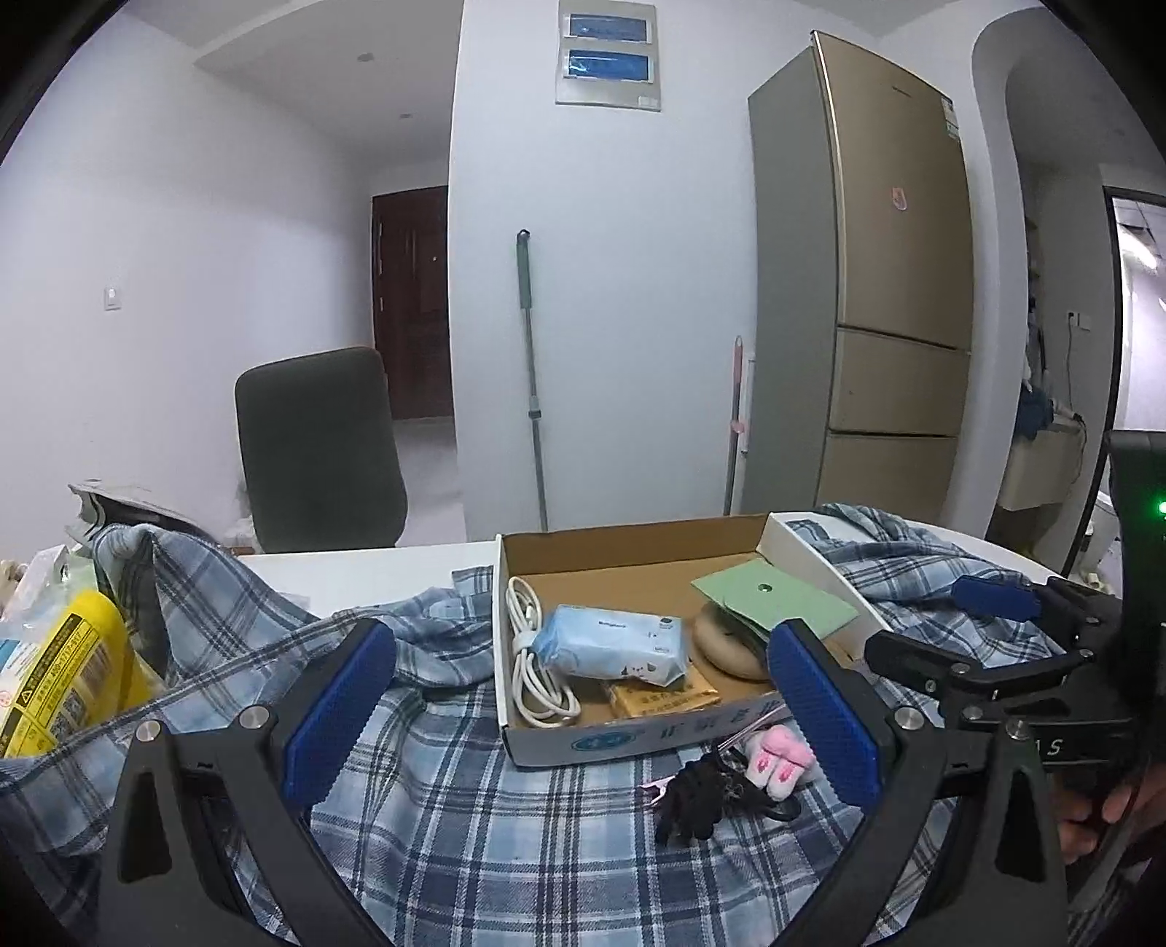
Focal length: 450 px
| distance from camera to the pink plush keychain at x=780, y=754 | 0.173 meters |
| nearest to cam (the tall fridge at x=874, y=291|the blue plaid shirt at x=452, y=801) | The blue plaid shirt |
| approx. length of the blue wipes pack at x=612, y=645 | 0.083 meters |
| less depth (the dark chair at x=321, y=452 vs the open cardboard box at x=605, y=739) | The open cardboard box |
